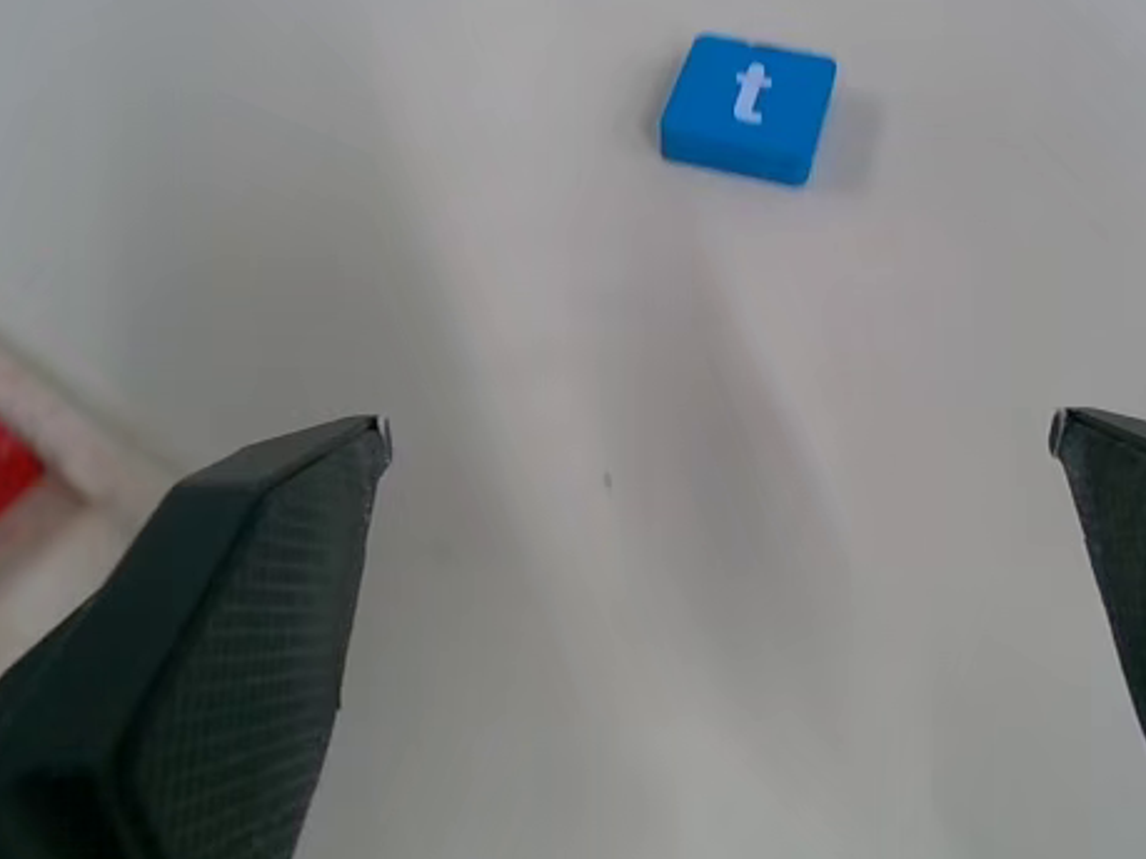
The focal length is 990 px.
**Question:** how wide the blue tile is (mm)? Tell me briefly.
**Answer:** About 30mm.

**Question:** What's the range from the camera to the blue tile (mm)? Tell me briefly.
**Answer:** 197mm, roughly.

